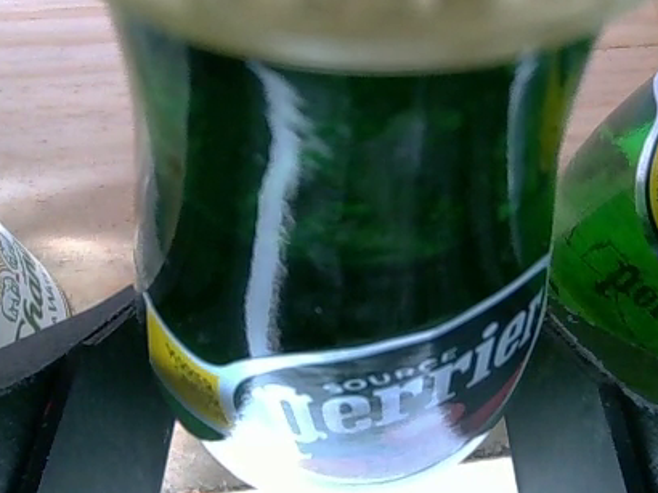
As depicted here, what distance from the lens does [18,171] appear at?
0.221 meters

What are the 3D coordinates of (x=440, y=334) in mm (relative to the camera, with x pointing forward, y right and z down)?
(71, 13, 10)

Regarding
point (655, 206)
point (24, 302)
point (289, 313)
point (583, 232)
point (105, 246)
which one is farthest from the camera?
point (105, 246)

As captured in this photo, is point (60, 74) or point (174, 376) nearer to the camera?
point (174, 376)

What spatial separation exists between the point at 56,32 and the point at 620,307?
23.1 centimetres

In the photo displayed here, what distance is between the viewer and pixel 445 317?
7.0 cm

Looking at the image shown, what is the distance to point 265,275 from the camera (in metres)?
0.067

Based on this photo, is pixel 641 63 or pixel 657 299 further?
pixel 641 63

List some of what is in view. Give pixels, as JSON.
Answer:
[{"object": "dark green Perrier bottle", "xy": [344, 220]}]

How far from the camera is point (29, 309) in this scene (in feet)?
0.473

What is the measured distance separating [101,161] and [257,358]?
170 mm

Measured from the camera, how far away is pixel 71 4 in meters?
0.256

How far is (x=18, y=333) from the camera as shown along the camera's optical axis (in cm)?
13.9

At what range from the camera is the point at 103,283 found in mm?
202

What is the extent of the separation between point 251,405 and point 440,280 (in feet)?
0.096

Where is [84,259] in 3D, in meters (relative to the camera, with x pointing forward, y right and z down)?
(0.206, -0.078, 0.004)

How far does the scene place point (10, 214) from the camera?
0.214 metres
